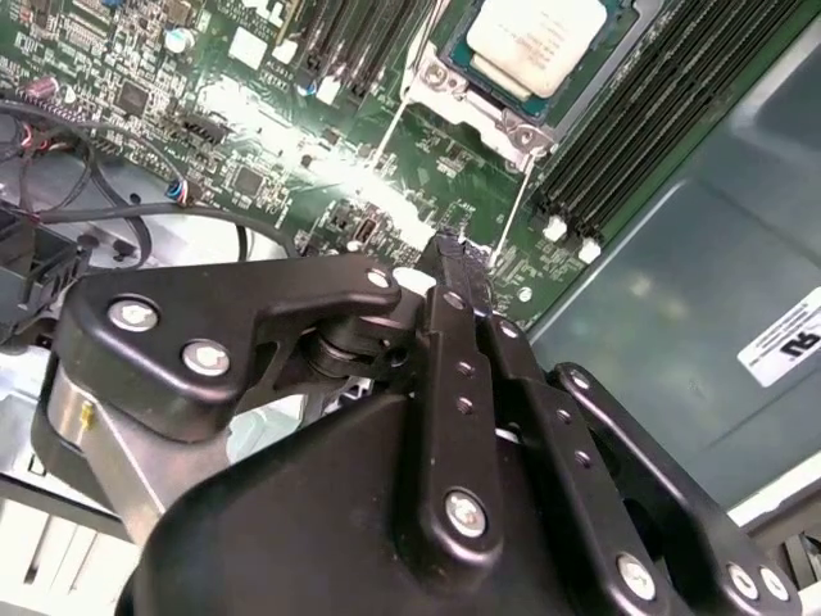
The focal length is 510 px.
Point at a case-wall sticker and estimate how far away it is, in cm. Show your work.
Pixel: (785, 335)
Endpoints: (777, 321), (808, 358)
Size in the image = √((808 - 777)² + (358 - 321)²) = 48 px
Real size ≈ 1.4 cm
Distance from the camera = focal length · real size / size in the image = 510 · 1.4 / 48 = 14.9 cm
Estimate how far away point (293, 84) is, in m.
0.22
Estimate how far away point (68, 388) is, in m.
0.07
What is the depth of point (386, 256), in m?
0.26
